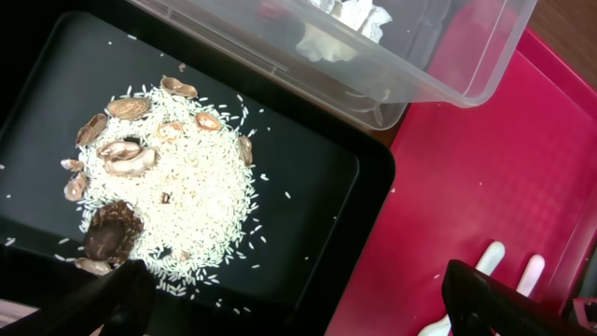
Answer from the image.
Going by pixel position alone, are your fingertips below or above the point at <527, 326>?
Above.
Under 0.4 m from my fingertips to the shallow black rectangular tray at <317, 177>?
Yes.
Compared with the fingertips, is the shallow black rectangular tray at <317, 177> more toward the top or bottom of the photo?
Top.
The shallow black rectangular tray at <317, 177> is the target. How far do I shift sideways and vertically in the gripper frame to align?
Right 0.016 m, then down 0.049 m.
